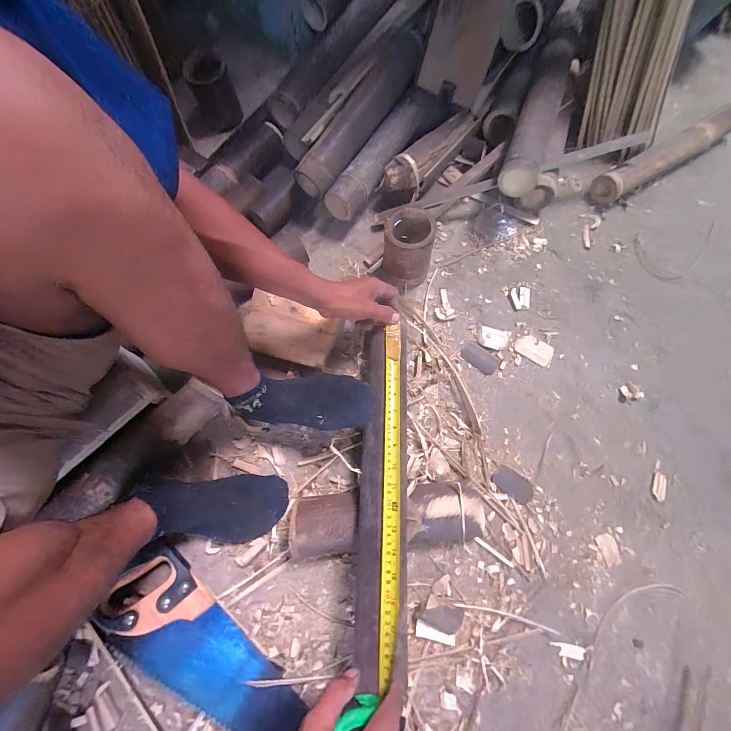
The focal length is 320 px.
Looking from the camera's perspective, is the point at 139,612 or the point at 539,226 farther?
the point at 539,226

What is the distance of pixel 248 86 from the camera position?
669 mm

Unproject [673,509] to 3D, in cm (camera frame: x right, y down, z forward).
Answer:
(48.9, 22.8, 50.1)

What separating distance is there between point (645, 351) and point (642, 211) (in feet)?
1.050

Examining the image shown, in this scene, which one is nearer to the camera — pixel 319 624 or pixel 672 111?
pixel 319 624

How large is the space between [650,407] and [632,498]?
0.531 feet

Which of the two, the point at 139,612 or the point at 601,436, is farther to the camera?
the point at 601,436

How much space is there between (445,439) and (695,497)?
1.322 feet

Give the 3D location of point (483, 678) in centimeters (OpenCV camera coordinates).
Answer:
(16.4, 43.5, 44.0)

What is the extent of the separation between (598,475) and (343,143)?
0.722 meters

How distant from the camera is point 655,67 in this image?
0.664 meters

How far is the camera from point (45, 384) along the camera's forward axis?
336 mm

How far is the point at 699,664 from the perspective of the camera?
17.16 inches

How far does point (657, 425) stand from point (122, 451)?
86.8 cm

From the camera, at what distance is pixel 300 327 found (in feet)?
1.819

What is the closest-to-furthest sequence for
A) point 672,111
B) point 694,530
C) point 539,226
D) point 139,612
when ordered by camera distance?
point 139,612 → point 694,530 → point 539,226 → point 672,111

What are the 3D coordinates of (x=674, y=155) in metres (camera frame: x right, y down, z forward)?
(0.621, -0.422, 0.634)

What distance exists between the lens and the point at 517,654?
1.475 feet

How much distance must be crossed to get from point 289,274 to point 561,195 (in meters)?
0.645

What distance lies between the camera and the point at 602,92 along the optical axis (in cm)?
72.5

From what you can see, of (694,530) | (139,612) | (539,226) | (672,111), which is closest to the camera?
(139,612)

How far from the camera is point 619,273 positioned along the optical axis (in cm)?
62.6

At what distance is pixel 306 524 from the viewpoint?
454mm
